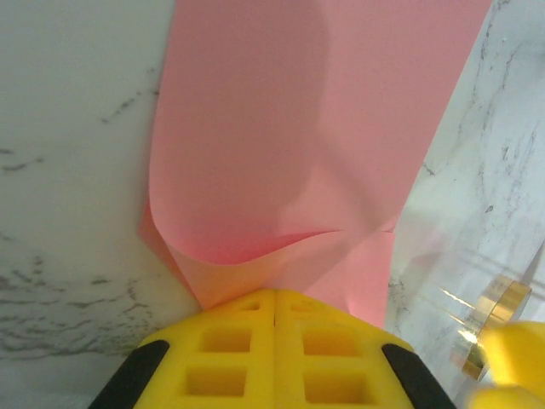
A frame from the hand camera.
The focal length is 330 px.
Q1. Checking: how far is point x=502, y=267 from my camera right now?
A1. about 348 millimeters

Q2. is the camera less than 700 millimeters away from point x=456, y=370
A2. yes

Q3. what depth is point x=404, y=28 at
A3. about 88 millimeters

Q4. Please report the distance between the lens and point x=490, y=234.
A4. about 249 millimeters

